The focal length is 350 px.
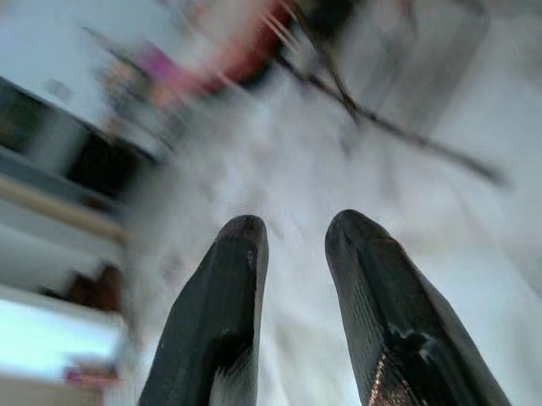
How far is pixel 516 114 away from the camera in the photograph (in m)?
0.89

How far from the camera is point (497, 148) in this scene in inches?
35.20

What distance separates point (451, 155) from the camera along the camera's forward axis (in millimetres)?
984

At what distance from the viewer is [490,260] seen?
2.685 ft

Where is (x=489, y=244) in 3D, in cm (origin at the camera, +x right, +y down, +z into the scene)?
(52.3, 10.0, 83.0)

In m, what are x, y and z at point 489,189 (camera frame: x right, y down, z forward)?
(0.548, -0.035, 0.871)

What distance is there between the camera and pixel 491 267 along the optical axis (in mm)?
813

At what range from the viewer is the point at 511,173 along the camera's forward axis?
0.85 m

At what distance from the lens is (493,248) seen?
0.82 m

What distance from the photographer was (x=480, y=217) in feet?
2.83

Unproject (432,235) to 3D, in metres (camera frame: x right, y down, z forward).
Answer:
(0.425, 0.089, 0.924)

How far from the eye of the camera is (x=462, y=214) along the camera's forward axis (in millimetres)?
890
